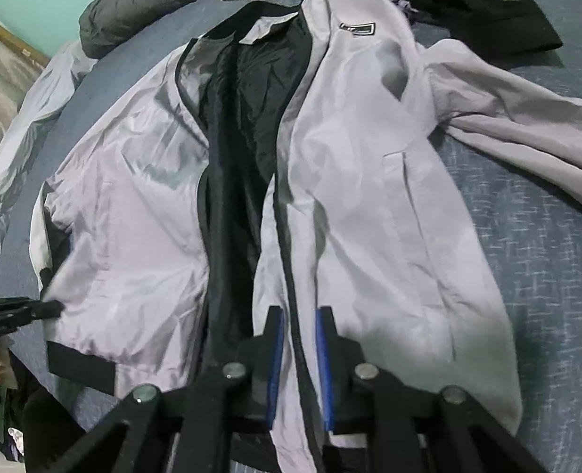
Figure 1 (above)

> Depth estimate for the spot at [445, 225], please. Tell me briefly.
The spot at [445, 225] is at a depth of 6.7 inches.
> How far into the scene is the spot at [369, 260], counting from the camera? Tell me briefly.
The spot at [369, 260] sits 6.9 inches from the camera.
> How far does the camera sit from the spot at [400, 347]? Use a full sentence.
The image puts the spot at [400, 347] at a depth of 5.9 inches.
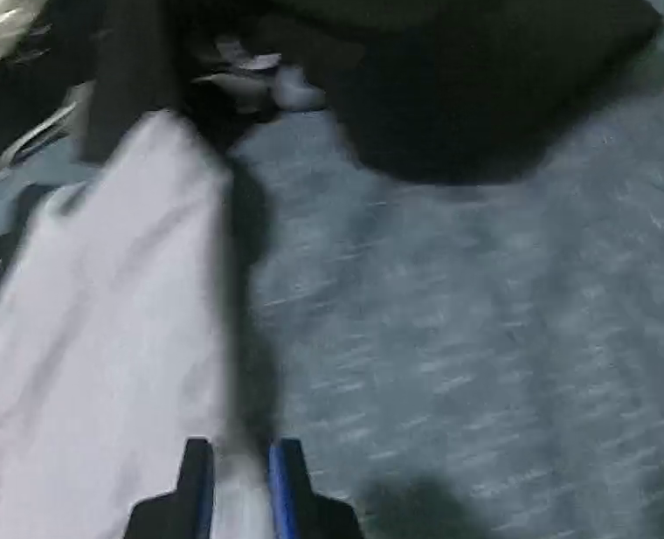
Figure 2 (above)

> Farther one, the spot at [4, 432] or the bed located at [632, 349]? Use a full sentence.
Of the spot at [4, 432] and the bed located at [632, 349], the one sitting further away is the spot at [4, 432].
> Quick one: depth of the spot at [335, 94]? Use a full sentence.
Looking through the camera, the spot at [335, 94] is about 8.1 inches away.
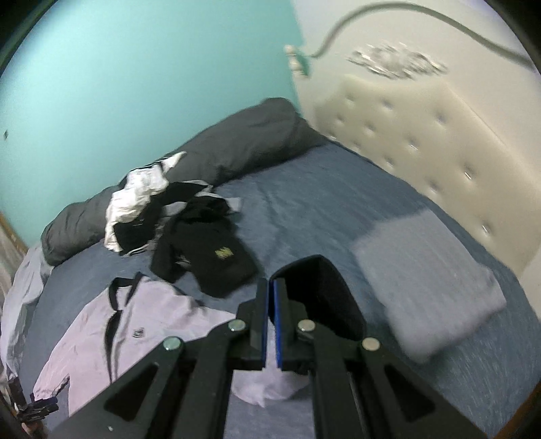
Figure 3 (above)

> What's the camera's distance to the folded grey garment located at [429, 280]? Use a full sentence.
The camera is separated from the folded grey garment located at [429, 280] by 11.1 inches.
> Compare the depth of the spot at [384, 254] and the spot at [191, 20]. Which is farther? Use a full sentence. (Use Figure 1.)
From the camera's viewpoint, the farther of the spot at [384, 254] and the spot at [191, 20] is the spot at [191, 20].
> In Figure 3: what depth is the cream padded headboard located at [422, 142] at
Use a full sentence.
The cream padded headboard located at [422, 142] sits 16.3 inches from the camera.
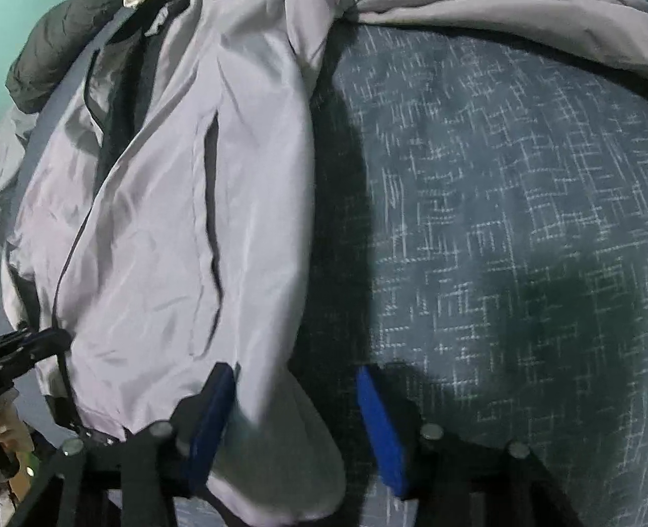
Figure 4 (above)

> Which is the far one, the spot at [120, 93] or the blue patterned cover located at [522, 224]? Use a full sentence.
Between the spot at [120, 93] and the blue patterned cover located at [522, 224], the greater distance from the camera belongs to the spot at [120, 93].
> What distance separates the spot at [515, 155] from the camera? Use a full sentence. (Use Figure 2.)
From the look of it, the spot at [515, 155] is 8.2 inches from the camera.
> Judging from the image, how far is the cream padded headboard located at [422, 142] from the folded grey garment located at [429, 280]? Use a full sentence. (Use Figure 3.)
As the crow flies, the cream padded headboard located at [422, 142] to the folded grey garment located at [429, 280] is 14.9 inches.
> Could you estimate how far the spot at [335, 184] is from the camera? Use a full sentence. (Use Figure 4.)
The image puts the spot at [335, 184] at a depth of 6.2 inches.
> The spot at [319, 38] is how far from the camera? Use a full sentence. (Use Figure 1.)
The camera is separated from the spot at [319, 38] by 11.4 inches.
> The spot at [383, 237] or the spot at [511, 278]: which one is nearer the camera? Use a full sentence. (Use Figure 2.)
When the spot at [383, 237] and the spot at [511, 278] are compared by distance to the camera, the closer is the spot at [511, 278].
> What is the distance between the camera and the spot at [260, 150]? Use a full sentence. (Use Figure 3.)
From the look of it, the spot at [260, 150] is 32.7 inches from the camera.
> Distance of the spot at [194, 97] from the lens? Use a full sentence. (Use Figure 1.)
In camera coordinates, the spot at [194, 97] has a depth of 13.3 inches.
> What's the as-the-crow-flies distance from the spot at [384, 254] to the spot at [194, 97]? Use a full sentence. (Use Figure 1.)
Between the spot at [384, 254] and the spot at [194, 97], the distance is 12.4 inches.
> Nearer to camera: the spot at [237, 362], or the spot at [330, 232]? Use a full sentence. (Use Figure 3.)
Between the spot at [237, 362] and the spot at [330, 232], the lens is nearest to the spot at [237, 362].
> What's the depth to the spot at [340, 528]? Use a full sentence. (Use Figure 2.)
The spot at [340, 528] lies at roughly 3.5 inches from the camera.
